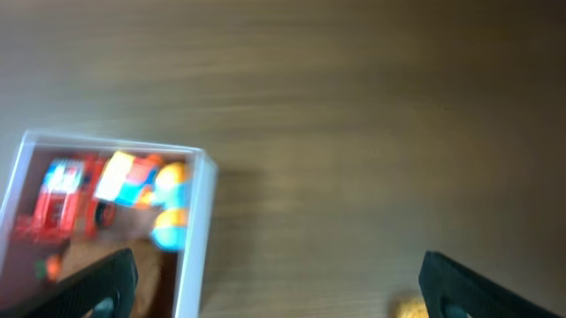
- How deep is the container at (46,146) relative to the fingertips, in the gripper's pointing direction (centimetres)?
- About 23.6 centimetres along the axis.
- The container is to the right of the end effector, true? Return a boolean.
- false
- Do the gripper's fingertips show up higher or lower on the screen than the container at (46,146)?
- In the picture, the gripper's fingertips appear lower than the container at (46,146).
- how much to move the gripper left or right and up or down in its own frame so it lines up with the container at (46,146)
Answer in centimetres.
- It's 27.7 centimetres left and 5.5 centimetres down in the gripper's frame.
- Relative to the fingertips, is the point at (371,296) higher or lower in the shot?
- In the shot, the point at (371,296) appears lower than the fingertips.
